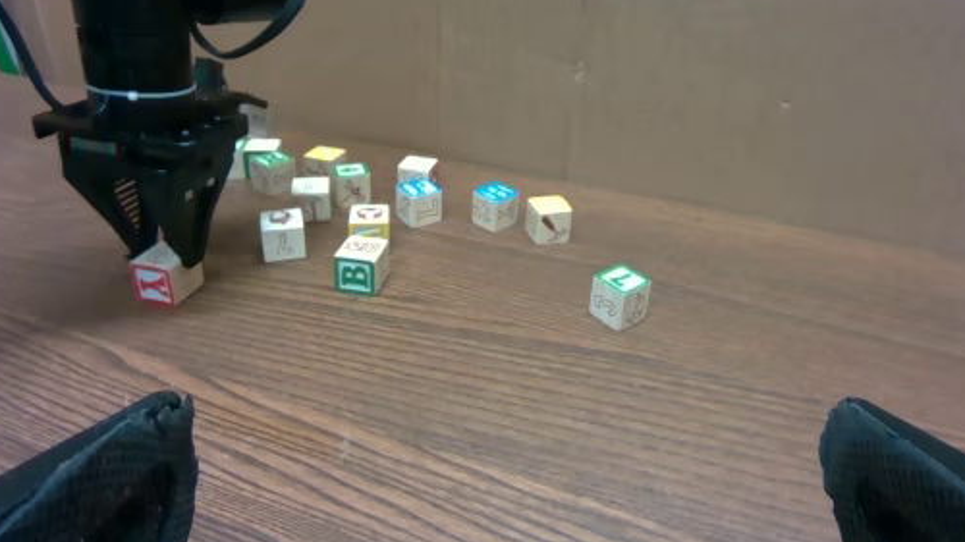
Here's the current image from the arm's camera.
The wooden cube at (282, 222) doesn't move. Which way, right or left, does the small cube at (620, 286) need to travel in the image to reach it?
Answer: left
Toward the wooden cube at (282, 222): must the teal-faced cube at (496, 199) shift left or right in the frame?
Answer: left
To put the small cube at (620, 286) at the teal-faced cube at (496, 199), which way in the frame must it move? Answer with up or down.
Answer: up
